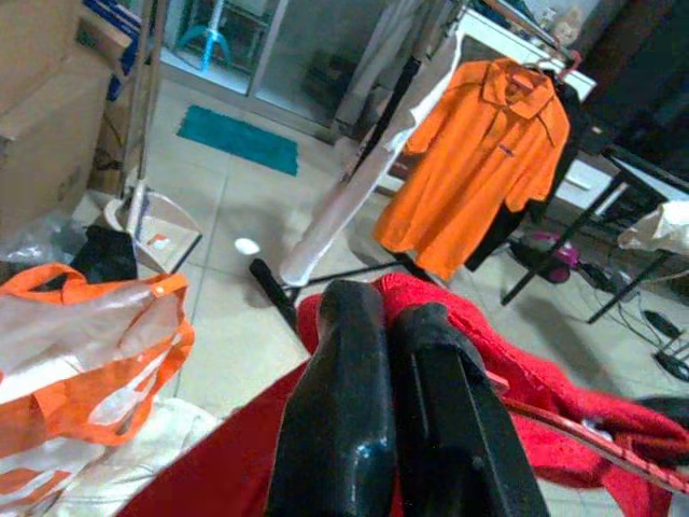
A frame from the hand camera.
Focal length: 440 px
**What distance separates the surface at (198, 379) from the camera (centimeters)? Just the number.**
95.1

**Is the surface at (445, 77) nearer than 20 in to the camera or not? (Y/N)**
N.

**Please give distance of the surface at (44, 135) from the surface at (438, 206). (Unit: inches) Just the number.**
41.6

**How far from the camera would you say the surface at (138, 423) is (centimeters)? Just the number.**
72.2

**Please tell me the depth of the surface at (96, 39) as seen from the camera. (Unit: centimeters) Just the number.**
102.5

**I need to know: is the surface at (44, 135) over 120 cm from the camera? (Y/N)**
N.

